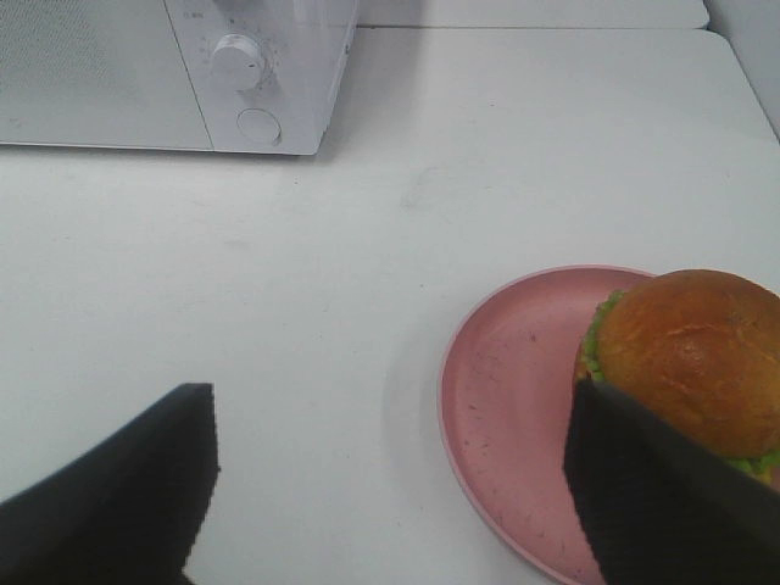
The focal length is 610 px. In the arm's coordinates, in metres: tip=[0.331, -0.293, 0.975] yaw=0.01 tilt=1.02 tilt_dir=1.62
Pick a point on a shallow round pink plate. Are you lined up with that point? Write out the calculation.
Shallow round pink plate: pixel (513, 378)
Spot straight below the gripper: below the image
Error right in the image ≈ 0.074 m
Error up in the image ≈ 0.134 m
Image right, in the arm's axes = (cos(yaw), sin(yaw)) = (cos(0.01), sin(0.01)) = (1.000, 0.010)
Image up, in the arm's axes = (-sin(yaw), cos(yaw)) = (-0.010, 1.000)
Move = error right * image right + error up * image up = 0.074 * (1.000, 0.010) + 0.134 * (-0.010, 1.000) = (0.073, 0.135) m
New position = tip + move = (0.331, -0.293) + (0.073, 0.135) = (0.404, -0.158) m
Distance to move = sqrt(0.073^2 + 0.135^2) = 0.153 m
Lined up (within 0.02 m)? 0.153 >= 0.02, so no
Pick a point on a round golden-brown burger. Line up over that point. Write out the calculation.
Round golden-brown burger: pixel (687, 361)
Spot straight below the gripper: below the image
Error right in the image ≈ 0.137 m
Error up in the image ≈ 0.093 m
Image right, in the arm's axes = (cos(yaw), sin(yaw)) = (cos(0.01), sin(0.01)) = (1.000, 0.010)
Image up, in the arm's axes = (-sin(yaw), cos(yaw)) = (-0.010, 1.000)
Move = error right * image right + error up * image up = 0.137 * (1.000, 0.010) + 0.093 * (-0.010, 1.000) = (0.136, 0.094) m
New position = tip + move = (0.331, -0.293) + (0.136, 0.094) = (0.467, -0.199) m
Distance to move = sqrt(0.136^2 + 0.094^2) = 0.165 m
Already lined up (within 0.02 m)? 0.165 >= 0.02, so no
